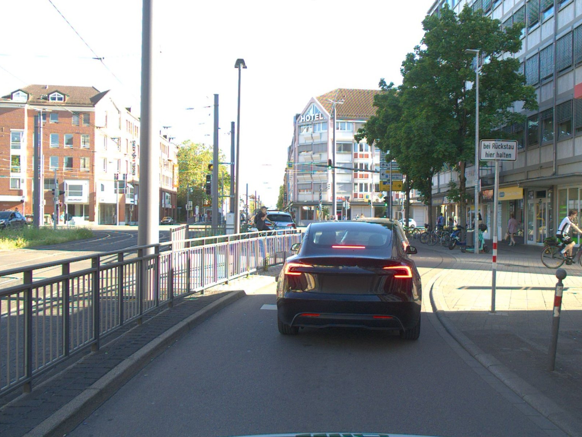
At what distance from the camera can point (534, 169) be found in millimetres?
31581

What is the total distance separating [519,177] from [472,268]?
60.8 feet

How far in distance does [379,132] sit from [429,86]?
1000 centimetres

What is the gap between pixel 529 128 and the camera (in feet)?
106

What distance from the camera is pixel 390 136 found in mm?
33839

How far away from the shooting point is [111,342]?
21.3 feet

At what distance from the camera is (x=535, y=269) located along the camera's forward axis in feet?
56.8

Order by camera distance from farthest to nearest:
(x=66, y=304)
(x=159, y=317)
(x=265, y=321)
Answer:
(x=265, y=321) > (x=159, y=317) > (x=66, y=304)

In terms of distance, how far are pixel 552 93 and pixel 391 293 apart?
2673 centimetres

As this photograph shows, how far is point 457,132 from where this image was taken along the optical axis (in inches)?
1256

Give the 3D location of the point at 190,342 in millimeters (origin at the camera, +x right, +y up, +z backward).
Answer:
(-1215, -1421, -7131)

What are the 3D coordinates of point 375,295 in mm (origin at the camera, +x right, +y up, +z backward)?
(976, -852, -6788)

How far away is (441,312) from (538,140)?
24.7 metres

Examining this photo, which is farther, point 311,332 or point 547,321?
point 547,321

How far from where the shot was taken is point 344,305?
263 inches

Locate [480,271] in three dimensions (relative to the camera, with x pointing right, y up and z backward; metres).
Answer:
(5.29, -1.41, -16.20)

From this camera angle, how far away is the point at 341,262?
6.89 m

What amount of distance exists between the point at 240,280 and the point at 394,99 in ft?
86.9

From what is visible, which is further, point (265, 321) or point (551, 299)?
point (551, 299)

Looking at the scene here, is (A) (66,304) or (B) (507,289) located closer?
(A) (66,304)

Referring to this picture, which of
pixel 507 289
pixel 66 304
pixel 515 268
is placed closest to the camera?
pixel 66 304

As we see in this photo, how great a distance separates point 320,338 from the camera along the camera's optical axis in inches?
283

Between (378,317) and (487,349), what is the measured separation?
1341 millimetres
